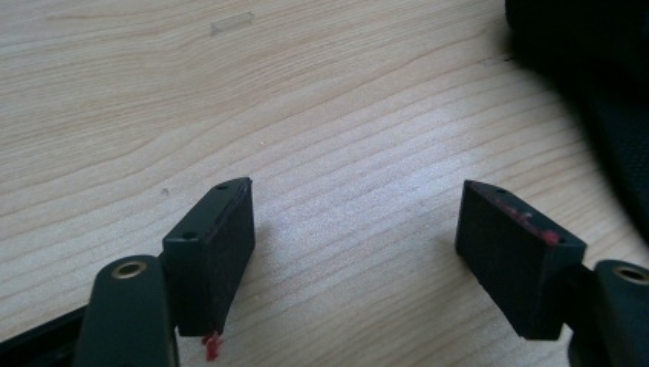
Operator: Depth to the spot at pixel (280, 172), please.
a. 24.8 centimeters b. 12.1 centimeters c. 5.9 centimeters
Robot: b.
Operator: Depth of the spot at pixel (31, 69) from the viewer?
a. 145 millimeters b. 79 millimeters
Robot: a.
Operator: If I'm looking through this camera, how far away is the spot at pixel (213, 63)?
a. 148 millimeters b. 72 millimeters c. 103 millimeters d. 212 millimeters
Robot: a.
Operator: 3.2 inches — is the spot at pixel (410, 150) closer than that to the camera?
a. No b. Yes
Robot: a.
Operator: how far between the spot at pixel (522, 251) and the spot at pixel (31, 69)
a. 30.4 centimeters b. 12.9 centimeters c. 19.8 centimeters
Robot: c.
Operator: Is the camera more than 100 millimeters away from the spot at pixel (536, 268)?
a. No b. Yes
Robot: a.
